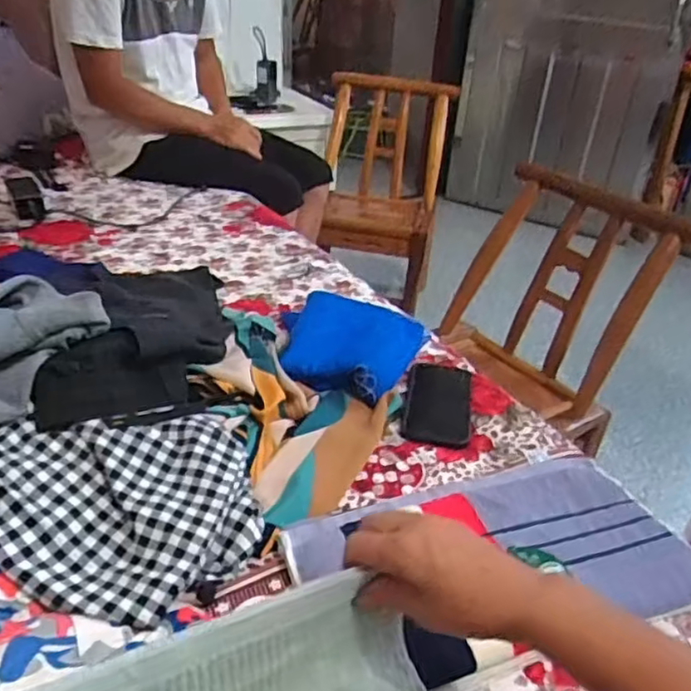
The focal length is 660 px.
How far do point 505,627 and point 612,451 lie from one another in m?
1.223

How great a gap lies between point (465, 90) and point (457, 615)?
2366mm

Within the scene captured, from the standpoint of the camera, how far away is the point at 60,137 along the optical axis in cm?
155.9

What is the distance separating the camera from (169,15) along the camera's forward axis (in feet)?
4.510

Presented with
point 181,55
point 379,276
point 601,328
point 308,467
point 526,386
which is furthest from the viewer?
point 379,276

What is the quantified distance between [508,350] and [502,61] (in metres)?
1.495

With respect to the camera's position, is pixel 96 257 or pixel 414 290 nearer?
pixel 96 257

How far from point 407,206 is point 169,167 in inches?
27.48

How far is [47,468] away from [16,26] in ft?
4.777

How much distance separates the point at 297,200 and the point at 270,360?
0.728 meters

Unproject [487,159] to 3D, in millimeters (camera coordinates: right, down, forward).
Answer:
(537, -708, 2519)

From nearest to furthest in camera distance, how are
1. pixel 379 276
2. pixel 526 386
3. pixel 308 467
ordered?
pixel 308 467
pixel 526 386
pixel 379 276

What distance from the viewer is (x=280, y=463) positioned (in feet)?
2.196

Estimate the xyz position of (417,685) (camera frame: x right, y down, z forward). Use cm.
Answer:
(4.8, 22.7, 44.2)

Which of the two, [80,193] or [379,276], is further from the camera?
[379,276]

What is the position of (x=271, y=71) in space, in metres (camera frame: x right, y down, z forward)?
(-0.216, -0.796, 1.931)

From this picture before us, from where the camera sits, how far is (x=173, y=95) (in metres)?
1.439

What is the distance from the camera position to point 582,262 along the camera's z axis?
3.759 ft

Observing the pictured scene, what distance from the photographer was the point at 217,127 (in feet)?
4.620

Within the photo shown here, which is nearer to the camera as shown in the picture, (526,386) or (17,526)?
(17,526)

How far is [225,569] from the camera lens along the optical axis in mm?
559

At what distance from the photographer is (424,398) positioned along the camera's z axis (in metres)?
0.818

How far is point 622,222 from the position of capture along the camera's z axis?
3.612 feet
